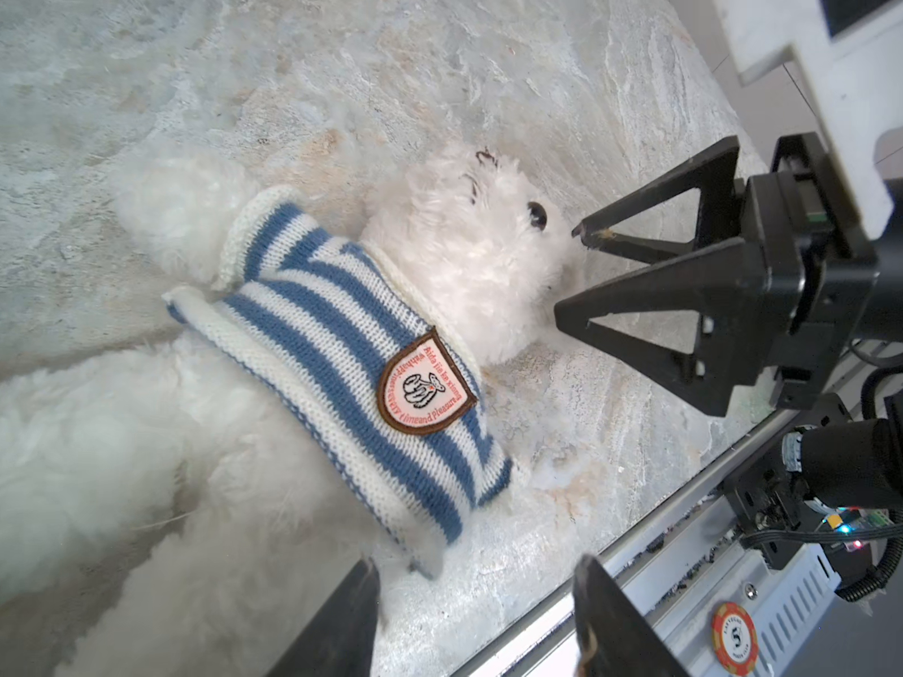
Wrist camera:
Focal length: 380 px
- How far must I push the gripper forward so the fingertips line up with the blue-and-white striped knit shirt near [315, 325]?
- Estimated 70 millimeters.
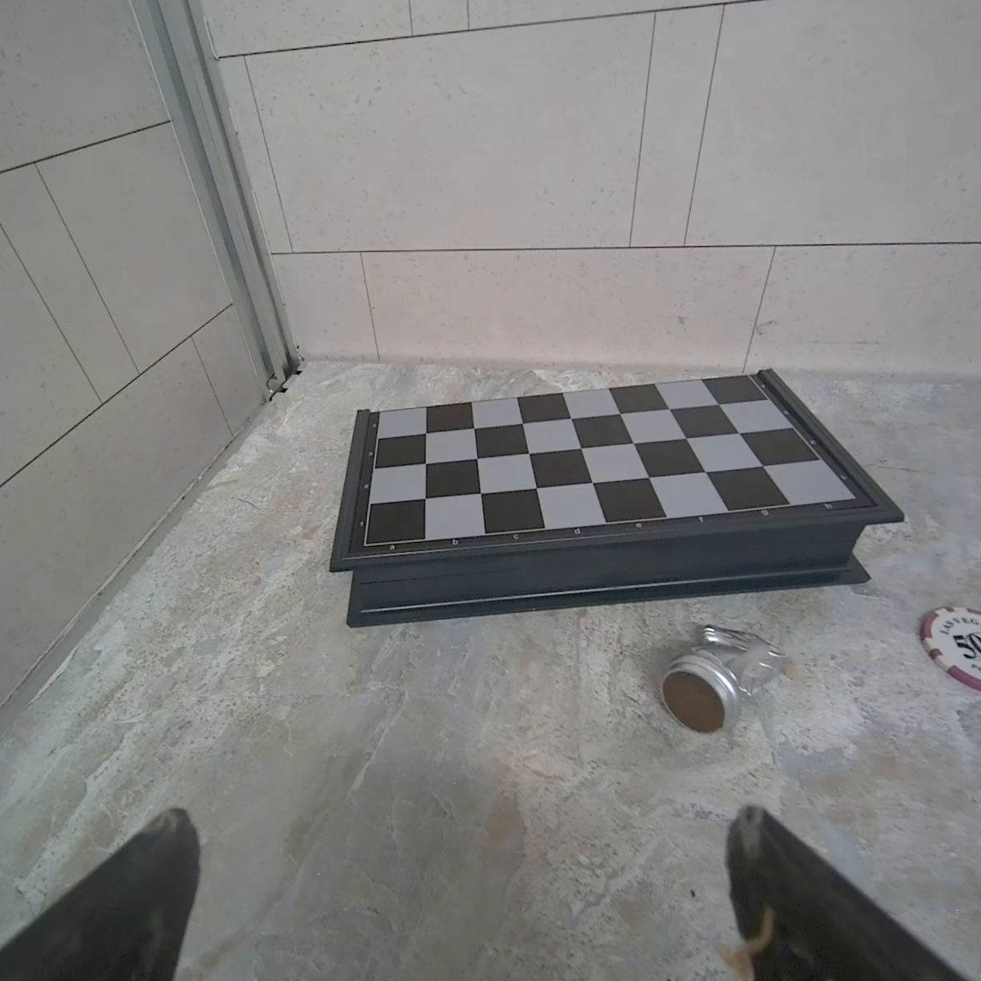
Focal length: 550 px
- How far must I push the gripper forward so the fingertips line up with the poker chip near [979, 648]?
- Estimated 117 millimeters.
